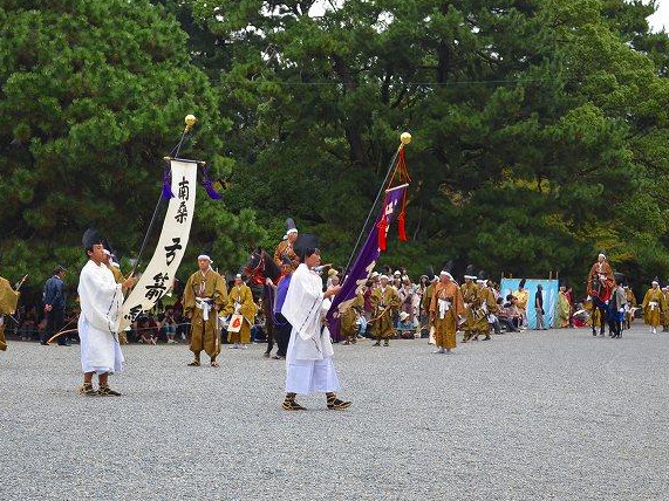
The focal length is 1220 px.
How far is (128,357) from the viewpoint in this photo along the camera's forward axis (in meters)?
20.5

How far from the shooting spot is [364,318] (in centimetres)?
3030

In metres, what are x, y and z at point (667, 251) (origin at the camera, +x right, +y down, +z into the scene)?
(14.28, 0.02, 52.77)

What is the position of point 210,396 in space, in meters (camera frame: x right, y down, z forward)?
(-1.34, 1.58, 13.24)

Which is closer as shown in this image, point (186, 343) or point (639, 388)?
point (639, 388)

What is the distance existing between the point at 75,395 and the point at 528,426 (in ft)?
16.5

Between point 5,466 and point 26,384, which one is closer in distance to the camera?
point 5,466

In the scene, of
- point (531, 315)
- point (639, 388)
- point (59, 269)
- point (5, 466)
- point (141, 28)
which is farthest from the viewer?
point (531, 315)

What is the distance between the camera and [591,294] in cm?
3352

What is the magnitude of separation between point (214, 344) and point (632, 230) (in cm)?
3171

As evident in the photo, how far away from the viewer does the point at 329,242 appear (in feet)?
132

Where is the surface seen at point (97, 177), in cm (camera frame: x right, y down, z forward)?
(-524, -162, 2702)

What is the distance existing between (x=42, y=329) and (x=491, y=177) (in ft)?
70.2

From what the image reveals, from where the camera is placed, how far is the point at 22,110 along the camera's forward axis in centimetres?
2627

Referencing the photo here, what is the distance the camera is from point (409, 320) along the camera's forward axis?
3392 centimetres

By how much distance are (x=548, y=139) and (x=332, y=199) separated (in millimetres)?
7308

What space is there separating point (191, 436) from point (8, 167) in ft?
60.1

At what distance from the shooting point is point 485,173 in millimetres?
42391

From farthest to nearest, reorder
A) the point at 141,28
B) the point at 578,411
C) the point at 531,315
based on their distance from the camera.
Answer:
the point at 531,315, the point at 141,28, the point at 578,411

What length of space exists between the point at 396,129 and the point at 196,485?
33.1 meters

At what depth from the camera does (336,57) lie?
136 feet

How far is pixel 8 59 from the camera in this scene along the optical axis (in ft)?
87.1

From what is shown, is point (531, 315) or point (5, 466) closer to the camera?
point (5, 466)
